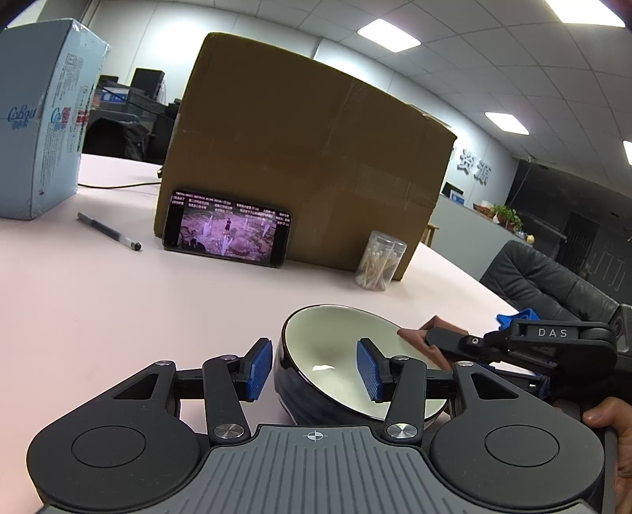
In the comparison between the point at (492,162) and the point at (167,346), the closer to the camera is the point at (167,346).
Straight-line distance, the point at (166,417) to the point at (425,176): 47 centimeters.
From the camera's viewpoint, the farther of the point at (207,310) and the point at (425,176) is the point at (425,176).
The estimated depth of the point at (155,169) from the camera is 72 centimeters.
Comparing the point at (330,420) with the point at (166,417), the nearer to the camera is the point at (166,417).
